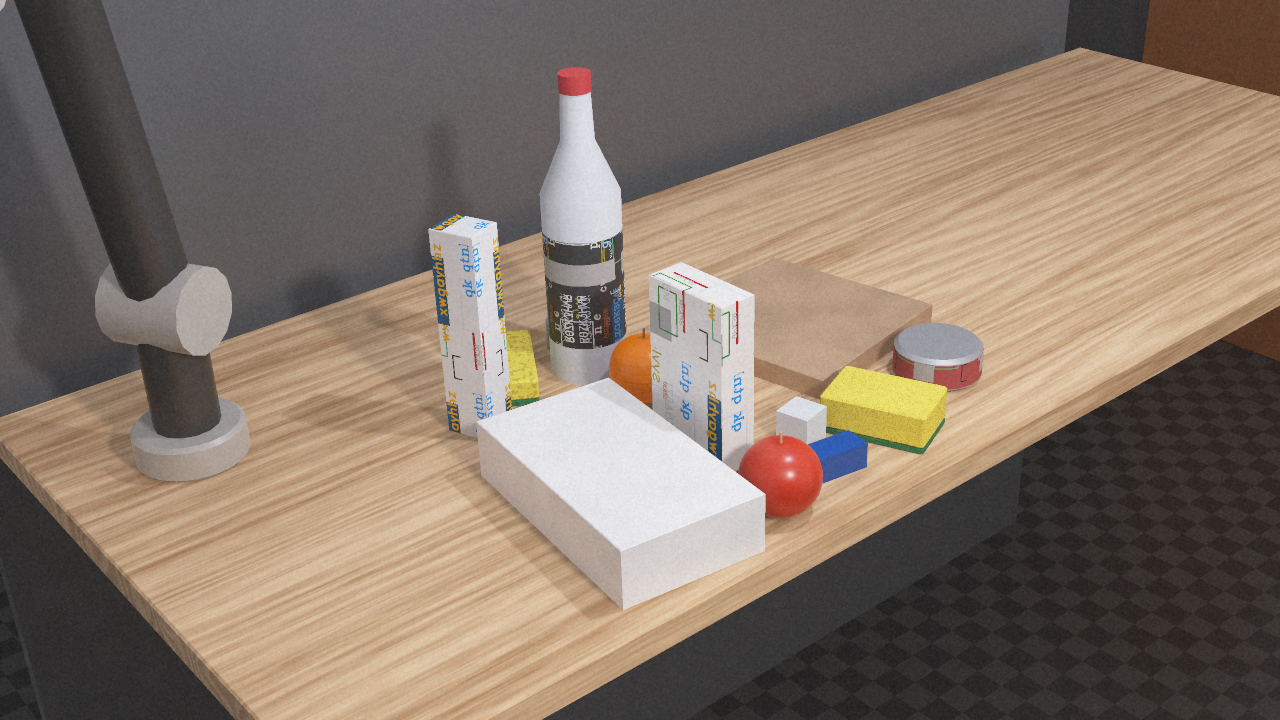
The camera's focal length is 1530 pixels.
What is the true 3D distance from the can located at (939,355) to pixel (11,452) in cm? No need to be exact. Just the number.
87
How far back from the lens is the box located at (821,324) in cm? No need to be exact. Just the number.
153
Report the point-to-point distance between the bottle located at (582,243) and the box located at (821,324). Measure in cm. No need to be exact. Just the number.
27
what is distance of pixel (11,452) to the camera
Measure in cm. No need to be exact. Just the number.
141
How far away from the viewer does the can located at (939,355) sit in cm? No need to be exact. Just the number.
144
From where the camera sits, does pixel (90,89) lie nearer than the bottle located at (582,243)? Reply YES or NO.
YES
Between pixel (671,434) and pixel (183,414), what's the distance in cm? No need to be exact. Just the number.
43
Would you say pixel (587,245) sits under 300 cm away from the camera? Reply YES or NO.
YES
